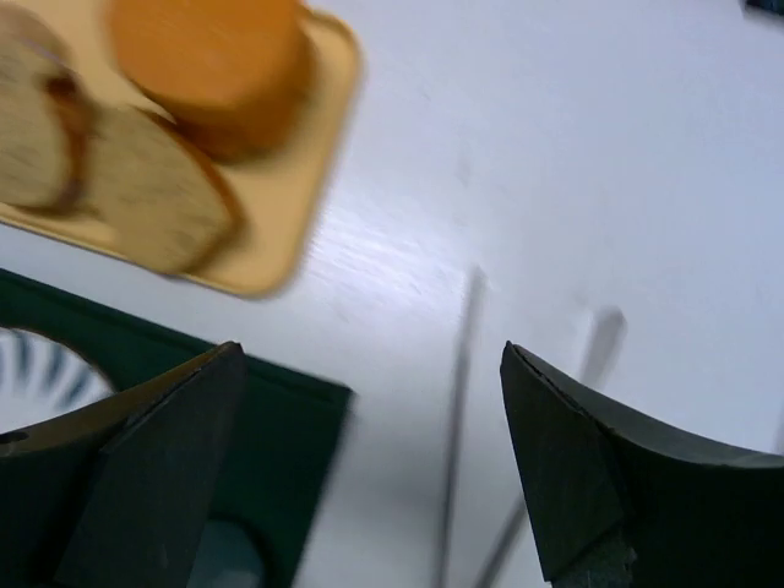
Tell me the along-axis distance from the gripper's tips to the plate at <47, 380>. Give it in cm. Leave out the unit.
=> 8.5
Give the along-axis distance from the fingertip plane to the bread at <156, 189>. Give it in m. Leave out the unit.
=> 0.179
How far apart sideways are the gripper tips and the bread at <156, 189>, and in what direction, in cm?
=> left by 15.4
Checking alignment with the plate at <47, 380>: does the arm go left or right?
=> left
